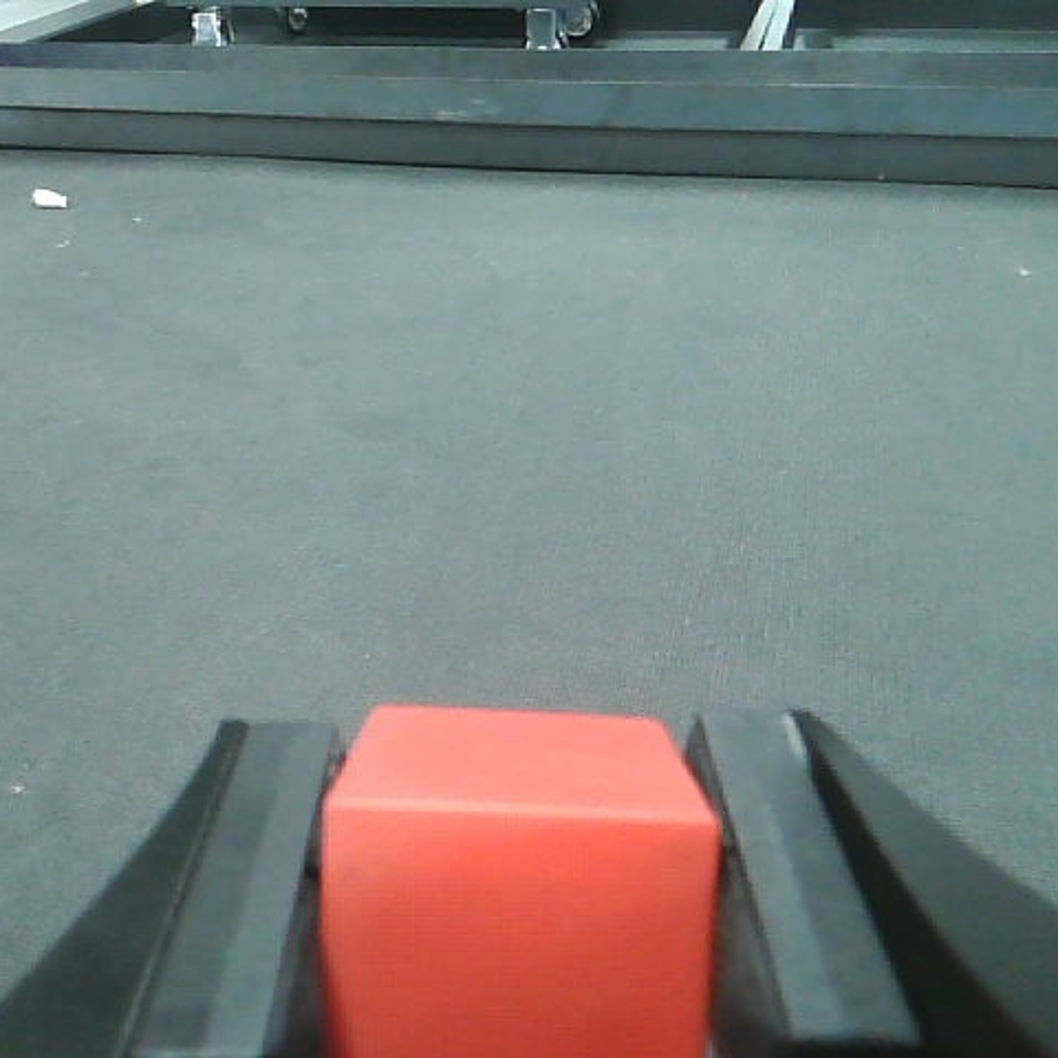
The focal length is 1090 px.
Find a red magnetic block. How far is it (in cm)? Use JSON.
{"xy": [519, 860], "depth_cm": 9.7}
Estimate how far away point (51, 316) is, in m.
0.784
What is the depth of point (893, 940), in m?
0.081
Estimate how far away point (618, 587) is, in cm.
50.0
